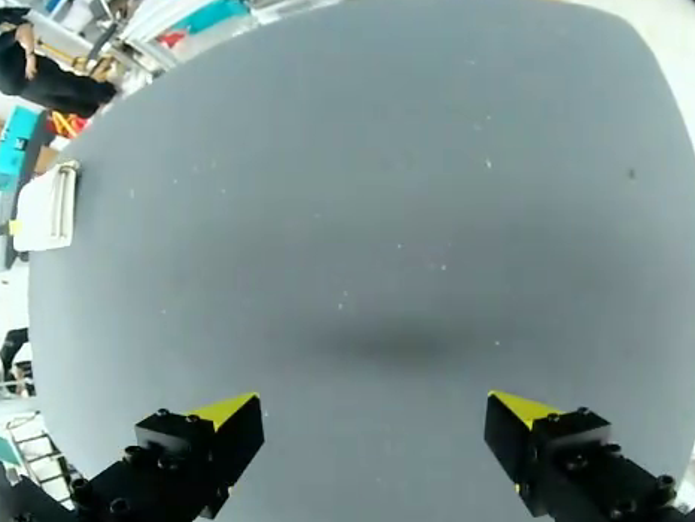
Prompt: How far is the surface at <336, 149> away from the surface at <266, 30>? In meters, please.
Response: 0.219 meters

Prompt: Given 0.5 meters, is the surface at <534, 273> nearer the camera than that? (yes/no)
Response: yes

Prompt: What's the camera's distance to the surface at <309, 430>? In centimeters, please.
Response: 22.3 centimeters

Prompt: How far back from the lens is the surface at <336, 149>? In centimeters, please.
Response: 24.5 centimeters

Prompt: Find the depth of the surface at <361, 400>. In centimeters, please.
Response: 21.4 centimeters

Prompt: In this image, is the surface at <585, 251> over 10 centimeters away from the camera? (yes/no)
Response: yes

